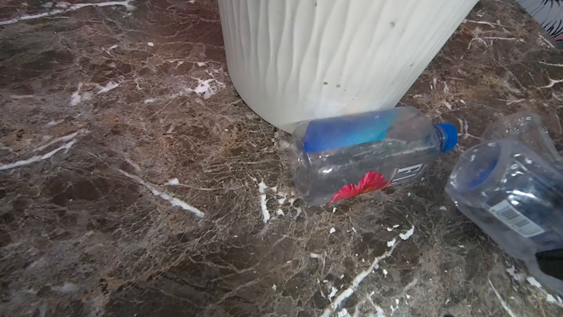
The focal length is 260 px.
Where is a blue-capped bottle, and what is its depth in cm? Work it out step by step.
Location: (358, 154)
Edges: (366, 112), (382, 187)
Size in pixels = √((382 - 366)² + (187 - 112)²) = 77 px
Real size ≈ 6.6 cm
Distance from the camera = focal length · real size / size in pixels = 260 · 6.6 / 77 = 22.3 cm
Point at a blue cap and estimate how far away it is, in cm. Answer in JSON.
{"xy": [449, 130], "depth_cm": 27.1}
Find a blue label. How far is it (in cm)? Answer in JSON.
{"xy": [340, 131], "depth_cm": 21.9}
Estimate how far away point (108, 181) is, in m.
0.220
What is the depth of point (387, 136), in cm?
22.8
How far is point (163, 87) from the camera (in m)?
0.275
